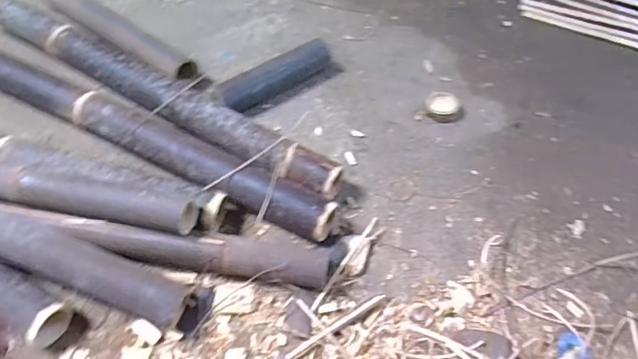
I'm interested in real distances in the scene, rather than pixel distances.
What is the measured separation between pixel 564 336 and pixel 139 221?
2.002 ft

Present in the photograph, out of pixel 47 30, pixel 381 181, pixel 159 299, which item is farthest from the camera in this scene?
pixel 47 30

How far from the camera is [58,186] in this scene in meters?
0.64

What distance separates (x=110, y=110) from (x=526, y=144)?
0.73 metres

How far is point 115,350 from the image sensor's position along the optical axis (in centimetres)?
61.6

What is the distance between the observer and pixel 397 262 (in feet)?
2.30

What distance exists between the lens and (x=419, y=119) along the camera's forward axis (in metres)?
0.86

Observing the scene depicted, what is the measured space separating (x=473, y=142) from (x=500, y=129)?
72 millimetres

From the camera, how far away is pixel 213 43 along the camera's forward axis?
3.181 ft

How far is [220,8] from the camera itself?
1.03 m

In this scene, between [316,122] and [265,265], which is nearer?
[265,265]

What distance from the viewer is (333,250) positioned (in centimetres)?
68.6

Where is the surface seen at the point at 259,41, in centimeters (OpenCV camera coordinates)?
(-12.4, -28.6, 95.9)

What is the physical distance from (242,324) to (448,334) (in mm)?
284

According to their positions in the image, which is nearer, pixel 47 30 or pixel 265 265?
pixel 265 265

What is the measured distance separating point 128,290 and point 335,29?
674 millimetres

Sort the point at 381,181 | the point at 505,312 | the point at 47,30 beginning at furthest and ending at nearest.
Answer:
the point at 47,30
the point at 381,181
the point at 505,312

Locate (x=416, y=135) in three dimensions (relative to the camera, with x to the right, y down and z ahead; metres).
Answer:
(0.177, -0.079, 0.839)

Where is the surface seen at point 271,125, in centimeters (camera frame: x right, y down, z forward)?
(-8.6, -9.8, 83.6)

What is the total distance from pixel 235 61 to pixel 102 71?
24.6 centimetres

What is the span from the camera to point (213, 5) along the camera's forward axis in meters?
1.04

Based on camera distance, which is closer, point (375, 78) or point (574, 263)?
point (574, 263)

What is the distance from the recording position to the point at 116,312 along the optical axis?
25.15 inches
